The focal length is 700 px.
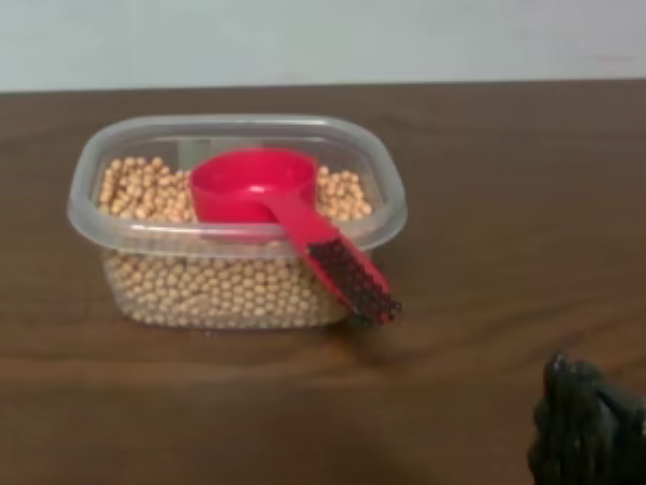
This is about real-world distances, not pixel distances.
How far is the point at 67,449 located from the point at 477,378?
0.188m

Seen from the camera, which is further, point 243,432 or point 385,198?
point 385,198

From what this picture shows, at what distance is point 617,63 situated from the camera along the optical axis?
2.241 feet

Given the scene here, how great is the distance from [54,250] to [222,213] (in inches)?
5.12

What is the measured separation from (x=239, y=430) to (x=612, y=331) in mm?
199

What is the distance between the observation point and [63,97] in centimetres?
56.6

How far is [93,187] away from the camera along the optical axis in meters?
0.327

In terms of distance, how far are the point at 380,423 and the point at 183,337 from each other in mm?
102

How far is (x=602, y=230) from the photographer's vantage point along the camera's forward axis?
466mm

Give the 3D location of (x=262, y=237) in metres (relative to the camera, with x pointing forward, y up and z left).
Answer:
(0.302, 0.002, 0.027)

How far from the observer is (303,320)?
1.159ft

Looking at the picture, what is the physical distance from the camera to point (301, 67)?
616 millimetres

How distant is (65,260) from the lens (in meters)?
0.385

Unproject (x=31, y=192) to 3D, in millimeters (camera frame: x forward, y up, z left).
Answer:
(440, 33, 195)

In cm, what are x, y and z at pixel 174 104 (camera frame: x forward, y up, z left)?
(57.0, 11.6, 12.4)

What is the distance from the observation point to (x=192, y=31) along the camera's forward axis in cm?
57.4

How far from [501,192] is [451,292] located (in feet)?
0.412

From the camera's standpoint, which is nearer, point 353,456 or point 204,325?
point 353,456

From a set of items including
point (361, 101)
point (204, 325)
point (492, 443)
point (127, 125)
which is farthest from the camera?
point (361, 101)

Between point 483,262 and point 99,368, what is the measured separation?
0.226 metres

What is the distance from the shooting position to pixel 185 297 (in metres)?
0.330

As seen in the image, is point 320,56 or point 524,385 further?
point 320,56

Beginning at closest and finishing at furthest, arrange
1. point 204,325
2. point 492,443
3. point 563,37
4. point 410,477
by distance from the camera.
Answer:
point 410,477 → point 492,443 → point 204,325 → point 563,37
